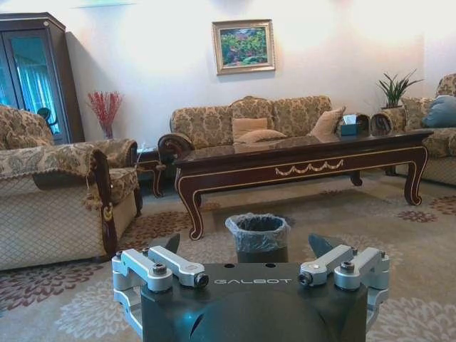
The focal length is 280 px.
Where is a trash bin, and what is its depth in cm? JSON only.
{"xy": [260, 234], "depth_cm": 108.1}
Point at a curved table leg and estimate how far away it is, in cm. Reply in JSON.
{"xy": [355, 178], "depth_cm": 262.0}
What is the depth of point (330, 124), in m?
3.21
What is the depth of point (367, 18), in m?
3.82
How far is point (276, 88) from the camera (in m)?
3.82
